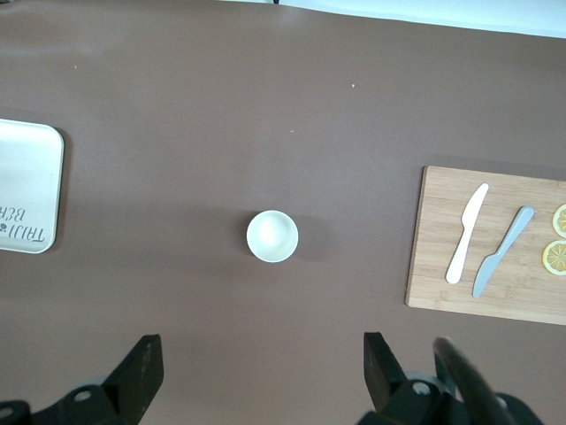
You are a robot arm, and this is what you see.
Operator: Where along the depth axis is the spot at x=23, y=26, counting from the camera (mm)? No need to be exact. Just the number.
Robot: 578
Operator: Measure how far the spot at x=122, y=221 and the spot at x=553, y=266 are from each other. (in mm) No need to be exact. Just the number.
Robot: 730
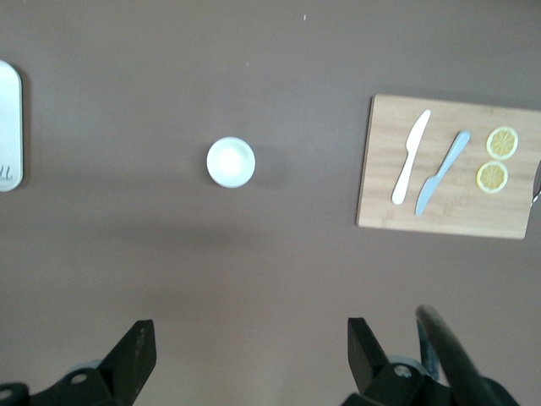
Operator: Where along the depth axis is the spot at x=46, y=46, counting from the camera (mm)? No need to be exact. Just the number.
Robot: 558
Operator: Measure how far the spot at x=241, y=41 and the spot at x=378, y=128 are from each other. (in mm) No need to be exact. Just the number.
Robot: 285
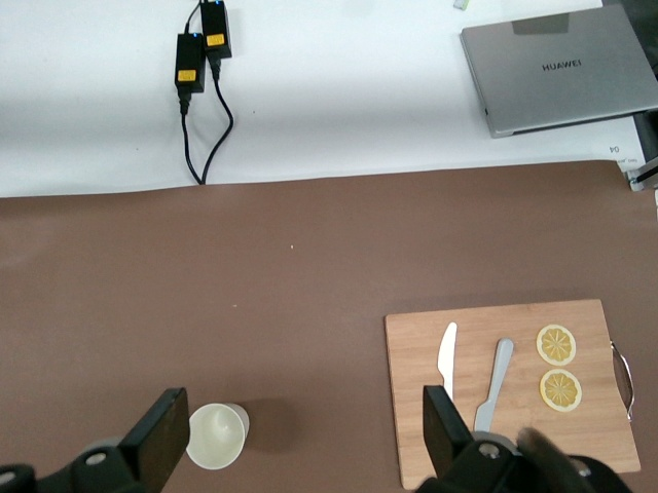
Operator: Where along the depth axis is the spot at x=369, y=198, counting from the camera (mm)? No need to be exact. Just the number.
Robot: 656
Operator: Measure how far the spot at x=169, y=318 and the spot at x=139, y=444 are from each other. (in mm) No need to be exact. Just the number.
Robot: 536
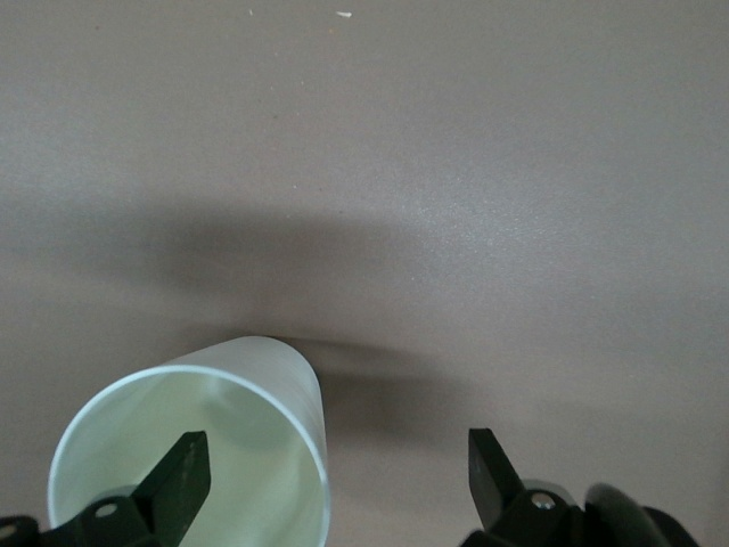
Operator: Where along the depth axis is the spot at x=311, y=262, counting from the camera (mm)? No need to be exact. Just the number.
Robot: 195
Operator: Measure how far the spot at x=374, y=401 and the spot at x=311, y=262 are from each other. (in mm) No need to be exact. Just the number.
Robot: 69
